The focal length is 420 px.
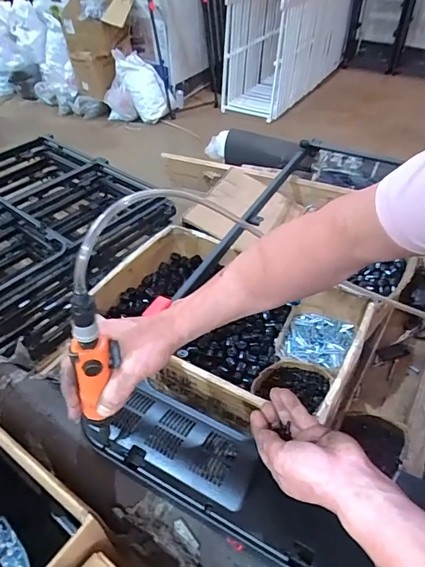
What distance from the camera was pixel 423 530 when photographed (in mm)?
381

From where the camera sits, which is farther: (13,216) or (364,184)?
(13,216)

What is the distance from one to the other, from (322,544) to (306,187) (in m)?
0.890

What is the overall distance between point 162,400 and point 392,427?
450 millimetres

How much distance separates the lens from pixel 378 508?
39.9cm

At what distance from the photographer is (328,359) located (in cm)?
86.3

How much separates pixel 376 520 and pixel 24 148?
2568 millimetres

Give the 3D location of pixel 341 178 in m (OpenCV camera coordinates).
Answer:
(0.363, -0.295, 1.188)

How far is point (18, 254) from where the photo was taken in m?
2.120

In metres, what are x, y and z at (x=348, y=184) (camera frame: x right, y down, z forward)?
(0.380, -0.277, 1.176)

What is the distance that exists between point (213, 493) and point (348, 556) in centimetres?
16.6

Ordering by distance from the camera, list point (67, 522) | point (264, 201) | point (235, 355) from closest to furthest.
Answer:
point (67, 522) → point (235, 355) → point (264, 201)

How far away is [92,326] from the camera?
1.372 feet

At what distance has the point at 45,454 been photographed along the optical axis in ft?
2.078

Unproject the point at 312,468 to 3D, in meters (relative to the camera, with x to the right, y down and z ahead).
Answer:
(0.102, 0.190, 0.436)

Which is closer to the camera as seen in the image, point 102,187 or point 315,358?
point 315,358

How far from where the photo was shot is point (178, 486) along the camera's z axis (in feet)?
1.767

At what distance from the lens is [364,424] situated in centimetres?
80.6

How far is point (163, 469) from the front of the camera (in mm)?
552

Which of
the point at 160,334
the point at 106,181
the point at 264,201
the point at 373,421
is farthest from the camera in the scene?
the point at 106,181

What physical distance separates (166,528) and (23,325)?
1327 mm

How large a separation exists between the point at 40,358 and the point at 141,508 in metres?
1.261
